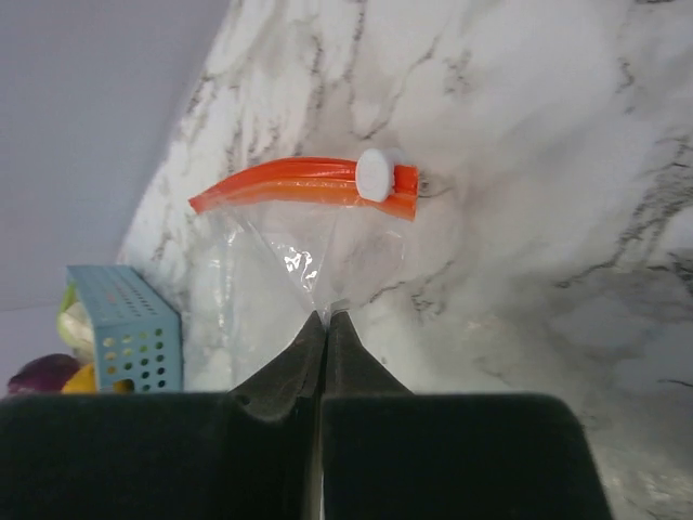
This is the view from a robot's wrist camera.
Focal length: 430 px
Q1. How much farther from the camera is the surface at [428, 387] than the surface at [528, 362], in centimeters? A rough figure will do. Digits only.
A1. 4

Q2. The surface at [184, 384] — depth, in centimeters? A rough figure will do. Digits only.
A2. 47

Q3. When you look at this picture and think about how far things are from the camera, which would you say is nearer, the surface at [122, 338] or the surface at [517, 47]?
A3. surface at [517, 47]

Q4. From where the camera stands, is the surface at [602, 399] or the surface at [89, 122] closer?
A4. surface at [602, 399]

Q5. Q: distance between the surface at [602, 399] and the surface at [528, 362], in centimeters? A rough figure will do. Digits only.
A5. 2

